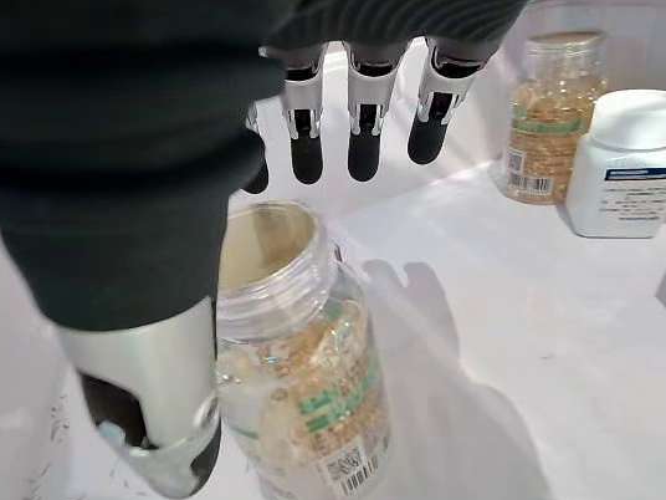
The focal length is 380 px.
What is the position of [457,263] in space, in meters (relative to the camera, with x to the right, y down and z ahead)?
(0.071, 0.008, 0.215)

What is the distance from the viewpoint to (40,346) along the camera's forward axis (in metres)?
0.208

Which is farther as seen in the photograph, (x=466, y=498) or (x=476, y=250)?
(x=476, y=250)

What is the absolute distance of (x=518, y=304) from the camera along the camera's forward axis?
0.184 m

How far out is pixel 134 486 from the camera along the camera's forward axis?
0.154 meters

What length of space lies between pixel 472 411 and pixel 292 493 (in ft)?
0.247

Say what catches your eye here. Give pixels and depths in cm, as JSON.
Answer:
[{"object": "white bottle", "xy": [621, 166], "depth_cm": 18.5}]

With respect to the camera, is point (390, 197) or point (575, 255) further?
point (390, 197)

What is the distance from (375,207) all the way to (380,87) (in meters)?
0.158

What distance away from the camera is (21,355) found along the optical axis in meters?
0.193

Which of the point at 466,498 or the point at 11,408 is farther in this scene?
the point at 11,408

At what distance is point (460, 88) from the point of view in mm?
113

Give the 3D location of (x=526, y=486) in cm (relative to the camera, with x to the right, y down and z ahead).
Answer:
(6.5, 8.0, 12.4)

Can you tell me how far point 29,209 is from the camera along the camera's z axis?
43mm

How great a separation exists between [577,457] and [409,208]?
172mm

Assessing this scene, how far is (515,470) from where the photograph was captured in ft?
0.423

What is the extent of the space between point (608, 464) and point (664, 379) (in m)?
0.044

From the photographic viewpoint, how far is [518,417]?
0.143 metres
